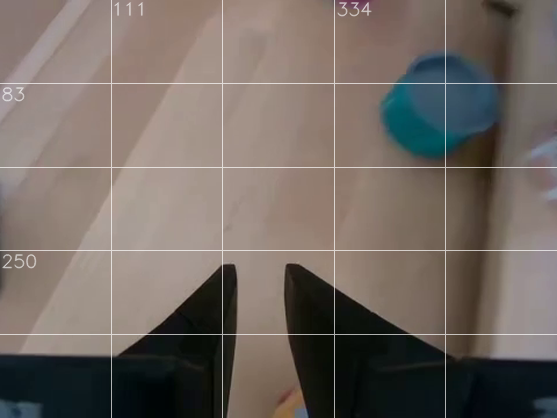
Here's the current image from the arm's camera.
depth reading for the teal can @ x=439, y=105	9.6 in
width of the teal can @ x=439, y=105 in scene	2.8 in
